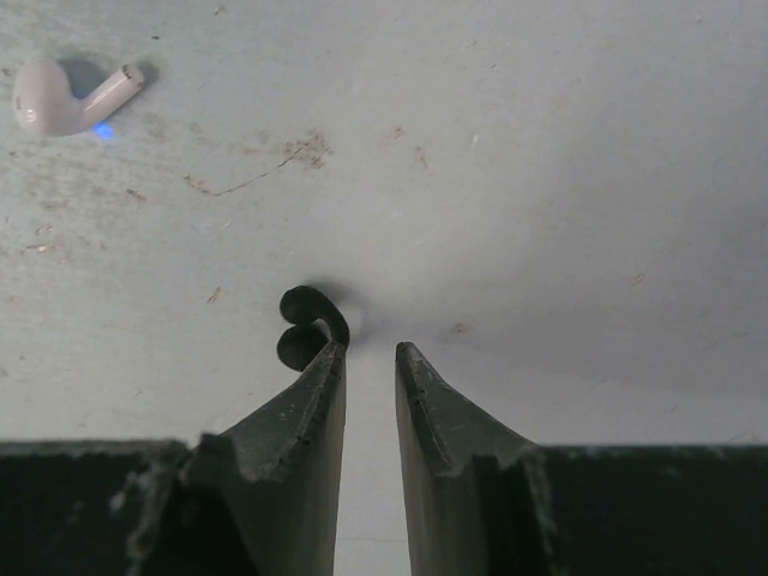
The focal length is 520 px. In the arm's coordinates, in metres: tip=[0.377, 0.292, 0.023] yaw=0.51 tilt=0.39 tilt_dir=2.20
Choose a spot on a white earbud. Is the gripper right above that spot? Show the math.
White earbud: pixel (67, 99)
Going straight down, the gripper lands at: (370, 321)
Gap right in the image: about -0.073 m
Gap up in the image: about 0.068 m
Image right, in the arm's axes = (cos(yaw), sin(yaw)) = (cos(0.51), sin(0.51)) = (0.873, 0.488)
Image up, in the arm's axes = (-sin(yaw), cos(yaw)) = (-0.488, 0.873)
Move = gap right * image right + gap up * image up = -0.073 * (0.873, 0.488) + 0.068 * (-0.488, 0.873) = (-0.097, 0.024) m
Target = tip + move = (0.377, 0.292) + (-0.097, 0.024) = (0.280, 0.316) m
Distance to move = sqrt((-0.097)^2 + 0.024^2) = 0.100 m
Lined up (within 0.02 m)? 0.100 >= 0.02, so no
